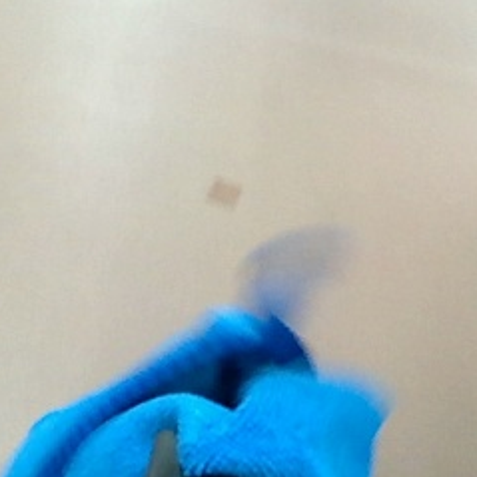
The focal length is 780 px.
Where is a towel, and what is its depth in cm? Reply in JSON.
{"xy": [252, 414], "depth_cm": 14.9}
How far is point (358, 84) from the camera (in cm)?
80.0
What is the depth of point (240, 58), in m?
0.787
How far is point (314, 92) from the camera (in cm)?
77.0
